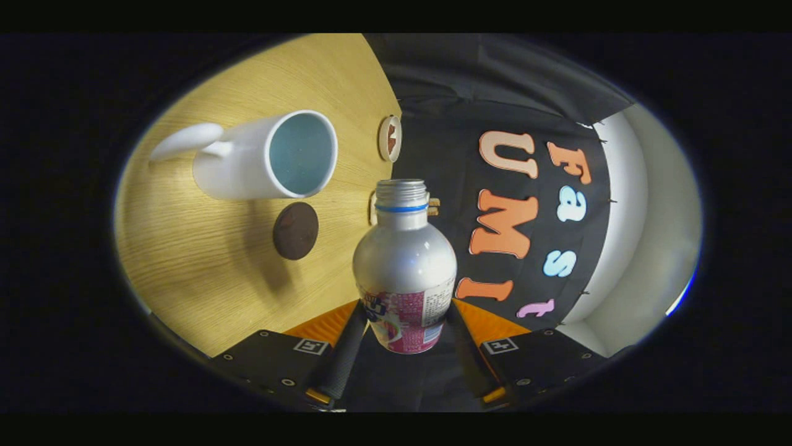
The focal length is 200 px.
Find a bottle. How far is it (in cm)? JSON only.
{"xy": [405, 259], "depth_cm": 10.3}
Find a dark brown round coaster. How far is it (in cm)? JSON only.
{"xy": [295, 231], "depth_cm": 25.6}
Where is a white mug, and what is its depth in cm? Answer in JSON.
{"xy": [265, 158], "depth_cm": 8.3}
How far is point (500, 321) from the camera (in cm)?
9.9
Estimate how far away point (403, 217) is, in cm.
10.6
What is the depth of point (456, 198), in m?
0.80
